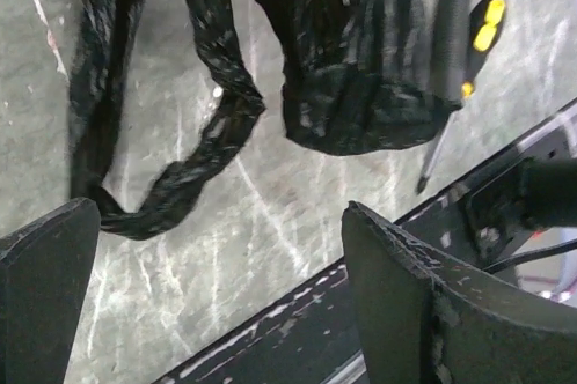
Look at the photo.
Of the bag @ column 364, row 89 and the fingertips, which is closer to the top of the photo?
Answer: the bag @ column 364, row 89
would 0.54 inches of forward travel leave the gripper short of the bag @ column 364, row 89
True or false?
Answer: true
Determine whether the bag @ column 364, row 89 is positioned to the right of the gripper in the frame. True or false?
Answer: true
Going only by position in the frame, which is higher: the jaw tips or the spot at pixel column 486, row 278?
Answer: the jaw tips
